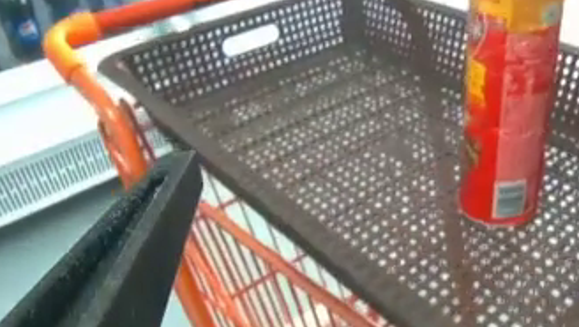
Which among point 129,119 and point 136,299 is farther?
point 129,119

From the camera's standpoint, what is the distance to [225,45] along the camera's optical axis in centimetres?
68.4

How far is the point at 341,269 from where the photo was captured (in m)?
0.342

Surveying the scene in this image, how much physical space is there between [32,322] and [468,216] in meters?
0.415

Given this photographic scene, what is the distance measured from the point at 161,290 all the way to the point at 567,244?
15.41 inches

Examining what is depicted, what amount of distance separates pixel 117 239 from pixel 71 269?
0.41 inches

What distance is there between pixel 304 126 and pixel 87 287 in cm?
51.1

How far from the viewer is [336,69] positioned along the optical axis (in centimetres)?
66.8

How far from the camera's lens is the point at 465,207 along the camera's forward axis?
45.8cm

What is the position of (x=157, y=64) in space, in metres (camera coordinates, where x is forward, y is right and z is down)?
(0.655, -0.137, -0.104)

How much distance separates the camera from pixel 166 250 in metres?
0.112

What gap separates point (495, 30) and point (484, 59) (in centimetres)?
2.2

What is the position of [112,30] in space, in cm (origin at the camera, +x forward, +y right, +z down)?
(62.6, -17.5, -13.2)

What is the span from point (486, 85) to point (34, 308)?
13.74 inches

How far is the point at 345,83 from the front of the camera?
2.113ft

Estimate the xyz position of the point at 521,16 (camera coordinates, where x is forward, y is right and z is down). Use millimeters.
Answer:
(349, 145, -92)

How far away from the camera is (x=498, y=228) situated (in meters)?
0.445

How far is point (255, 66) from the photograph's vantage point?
70.1 cm

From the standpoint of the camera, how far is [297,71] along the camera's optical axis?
68.3 centimetres
